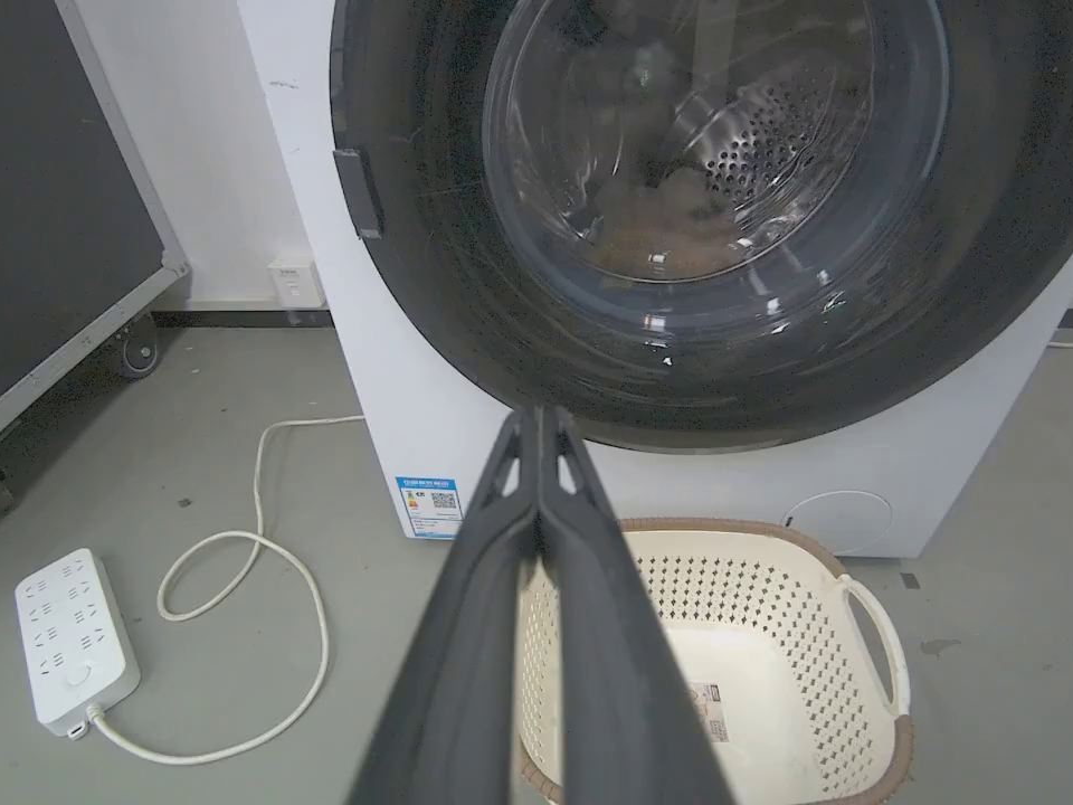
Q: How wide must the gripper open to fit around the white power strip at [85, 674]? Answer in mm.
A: Somewhere near 109 mm.
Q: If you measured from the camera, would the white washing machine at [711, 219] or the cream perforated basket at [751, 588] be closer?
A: The white washing machine sits closer.
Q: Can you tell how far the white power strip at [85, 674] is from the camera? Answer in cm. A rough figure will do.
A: Roughly 57 cm.
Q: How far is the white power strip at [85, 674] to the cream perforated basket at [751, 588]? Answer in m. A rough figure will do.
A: I'd say 0.72 m.
